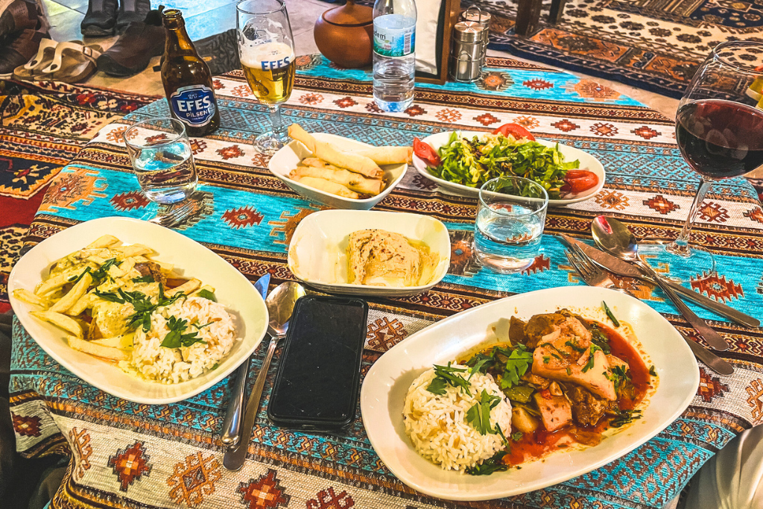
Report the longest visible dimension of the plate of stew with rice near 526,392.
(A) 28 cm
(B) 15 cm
A
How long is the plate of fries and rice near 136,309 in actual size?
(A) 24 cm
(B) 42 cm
A
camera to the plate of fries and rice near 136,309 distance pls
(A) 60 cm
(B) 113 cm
A
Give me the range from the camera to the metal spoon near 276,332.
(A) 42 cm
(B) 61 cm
B
